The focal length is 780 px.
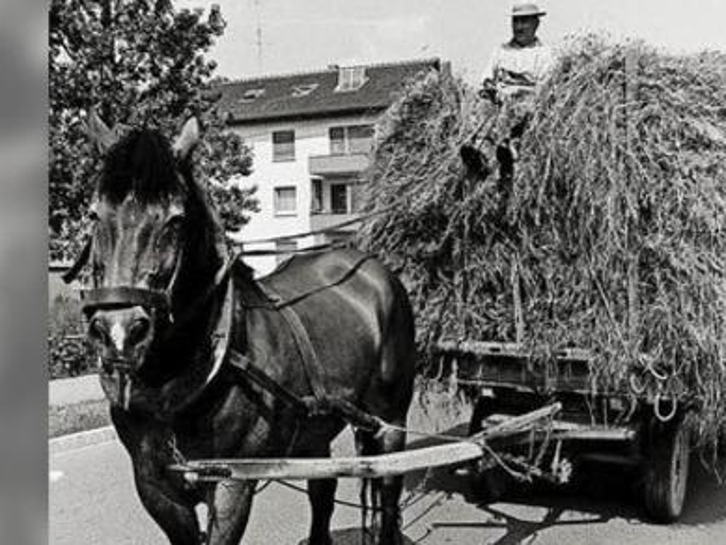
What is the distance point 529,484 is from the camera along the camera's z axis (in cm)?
490

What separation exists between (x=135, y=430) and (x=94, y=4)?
1305 millimetres

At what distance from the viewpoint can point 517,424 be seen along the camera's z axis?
138 inches

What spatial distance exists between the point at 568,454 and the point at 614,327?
1048 millimetres

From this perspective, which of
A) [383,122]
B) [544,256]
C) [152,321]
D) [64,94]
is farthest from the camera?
[383,122]

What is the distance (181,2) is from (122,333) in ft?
3.86

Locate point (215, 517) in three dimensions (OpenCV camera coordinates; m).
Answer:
(-0.47, 0.79, 2.52)

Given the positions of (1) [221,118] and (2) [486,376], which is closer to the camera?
(1) [221,118]

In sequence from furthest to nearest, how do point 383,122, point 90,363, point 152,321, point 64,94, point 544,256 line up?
point 383,122
point 544,256
point 90,363
point 64,94
point 152,321

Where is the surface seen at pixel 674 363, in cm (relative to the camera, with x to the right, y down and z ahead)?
(147, 42, 353)

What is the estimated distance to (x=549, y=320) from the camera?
3.86 metres

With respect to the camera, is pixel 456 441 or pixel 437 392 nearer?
pixel 456 441

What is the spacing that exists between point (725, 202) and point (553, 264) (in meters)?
0.86

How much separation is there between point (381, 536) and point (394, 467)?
1.01 metres

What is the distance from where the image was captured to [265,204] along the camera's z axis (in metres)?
4.00

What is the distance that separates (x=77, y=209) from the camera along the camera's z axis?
2677 millimetres

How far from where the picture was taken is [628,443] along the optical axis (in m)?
4.12

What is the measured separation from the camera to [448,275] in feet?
14.1

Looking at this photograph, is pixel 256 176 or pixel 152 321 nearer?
pixel 152 321

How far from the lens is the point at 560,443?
156 inches

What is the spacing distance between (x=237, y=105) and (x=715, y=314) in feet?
7.48

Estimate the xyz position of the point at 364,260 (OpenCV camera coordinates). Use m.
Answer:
(0.01, -0.06, 3.77)

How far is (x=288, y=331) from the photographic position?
114 inches
